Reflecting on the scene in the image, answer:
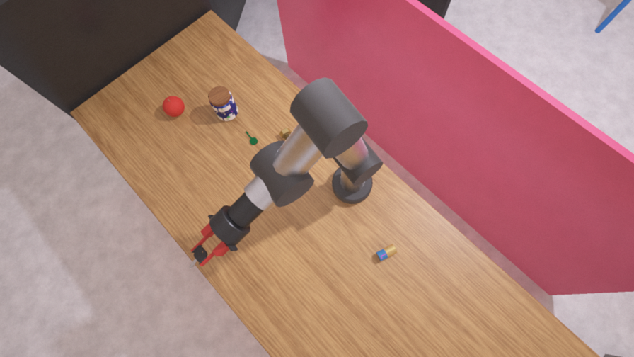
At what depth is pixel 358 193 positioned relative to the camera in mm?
992

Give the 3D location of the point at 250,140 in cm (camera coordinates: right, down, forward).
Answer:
(-20.2, -11.4, 109.2)

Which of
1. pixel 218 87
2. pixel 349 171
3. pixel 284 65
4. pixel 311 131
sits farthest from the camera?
pixel 284 65

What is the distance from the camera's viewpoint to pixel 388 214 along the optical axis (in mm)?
1005

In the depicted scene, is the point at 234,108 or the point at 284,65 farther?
the point at 284,65

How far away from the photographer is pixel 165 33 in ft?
4.002

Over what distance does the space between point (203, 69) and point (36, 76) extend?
1.488 feet

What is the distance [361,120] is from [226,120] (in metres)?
0.674

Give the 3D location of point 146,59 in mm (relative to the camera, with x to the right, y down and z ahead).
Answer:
(-569, -399, 1210)

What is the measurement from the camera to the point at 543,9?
1968 mm

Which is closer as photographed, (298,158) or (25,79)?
(298,158)

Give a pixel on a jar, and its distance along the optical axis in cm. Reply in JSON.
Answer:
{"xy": [223, 103], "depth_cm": 103.1}

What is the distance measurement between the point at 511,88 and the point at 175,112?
0.930m

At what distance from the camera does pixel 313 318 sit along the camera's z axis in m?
0.923

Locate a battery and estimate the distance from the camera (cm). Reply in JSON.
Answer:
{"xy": [386, 252], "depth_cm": 94.6}

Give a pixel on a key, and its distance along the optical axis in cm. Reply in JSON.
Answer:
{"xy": [199, 256], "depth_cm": 73.2}

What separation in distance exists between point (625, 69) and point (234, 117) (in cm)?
198.0

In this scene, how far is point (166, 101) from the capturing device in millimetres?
1085

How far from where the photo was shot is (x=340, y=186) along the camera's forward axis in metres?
1.000

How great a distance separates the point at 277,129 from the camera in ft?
3.626
